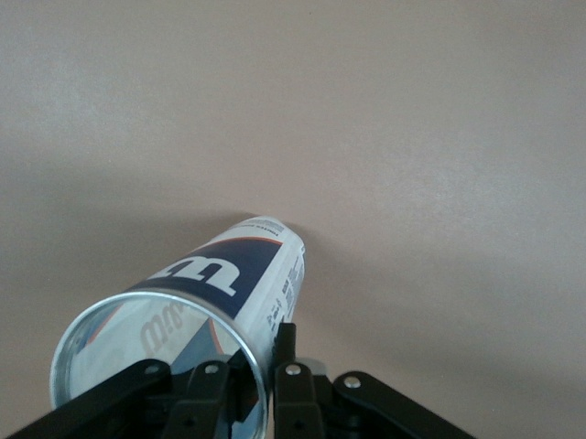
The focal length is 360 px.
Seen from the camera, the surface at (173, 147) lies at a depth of 32.4 centimeters.
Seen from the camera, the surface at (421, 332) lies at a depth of 36.0 centimeters.
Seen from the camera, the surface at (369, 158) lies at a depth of 33.7 centimeters.
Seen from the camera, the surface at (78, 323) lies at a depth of 13.5 centimeters.
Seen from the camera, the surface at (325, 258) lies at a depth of 34.5 centimeters.
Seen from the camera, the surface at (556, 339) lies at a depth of 36.9 centimeters.
